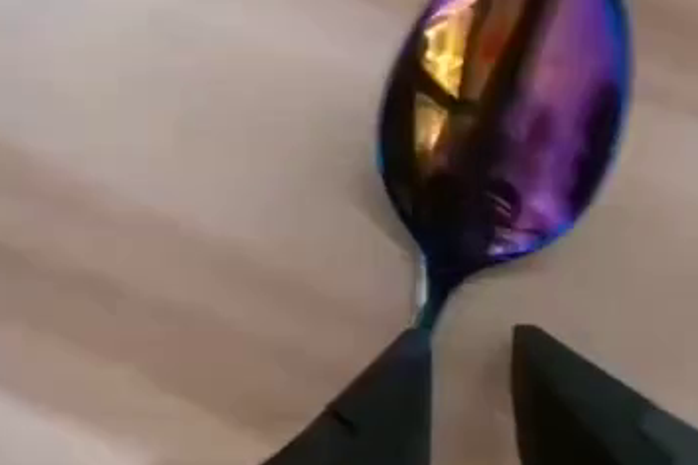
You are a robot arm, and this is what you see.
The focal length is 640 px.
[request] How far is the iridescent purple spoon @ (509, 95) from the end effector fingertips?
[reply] The gap is 0.043 m.
